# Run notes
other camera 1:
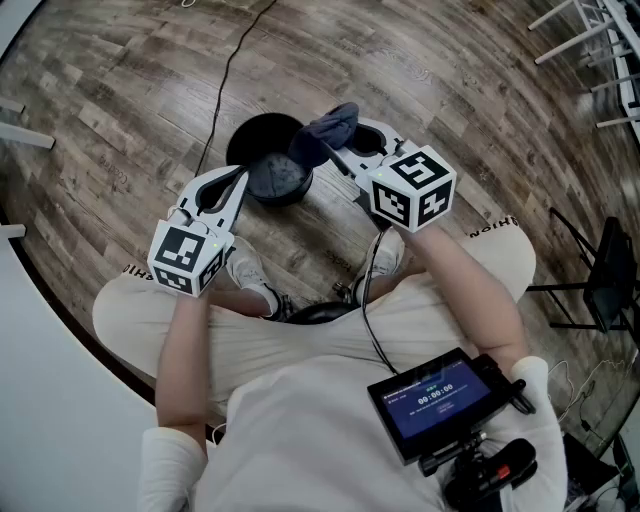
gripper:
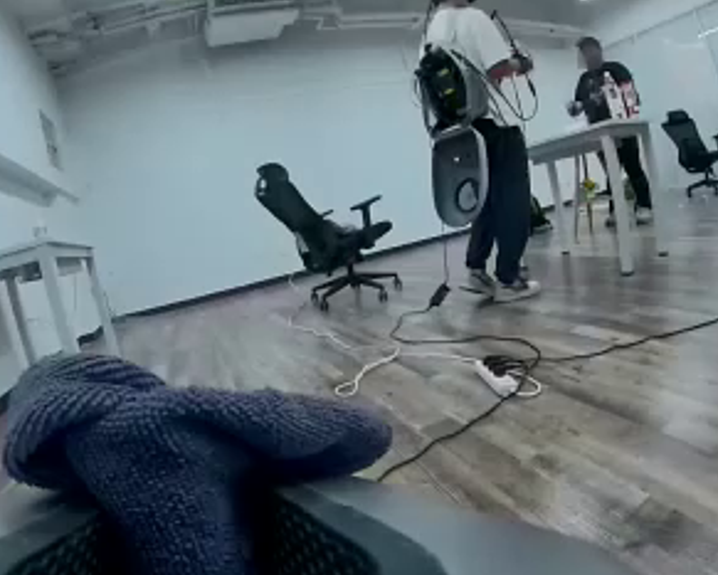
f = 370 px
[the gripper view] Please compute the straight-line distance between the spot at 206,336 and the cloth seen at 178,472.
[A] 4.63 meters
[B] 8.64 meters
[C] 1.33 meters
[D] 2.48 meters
D
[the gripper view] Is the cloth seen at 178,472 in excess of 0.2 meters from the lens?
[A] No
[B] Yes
A
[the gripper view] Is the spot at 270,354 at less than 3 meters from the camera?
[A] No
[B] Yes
B
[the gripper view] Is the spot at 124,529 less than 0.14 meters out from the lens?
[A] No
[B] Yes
B
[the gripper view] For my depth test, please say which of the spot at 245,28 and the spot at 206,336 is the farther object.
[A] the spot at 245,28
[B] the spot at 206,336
A
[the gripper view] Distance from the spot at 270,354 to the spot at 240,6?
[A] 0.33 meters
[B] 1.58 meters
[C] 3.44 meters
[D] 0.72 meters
C
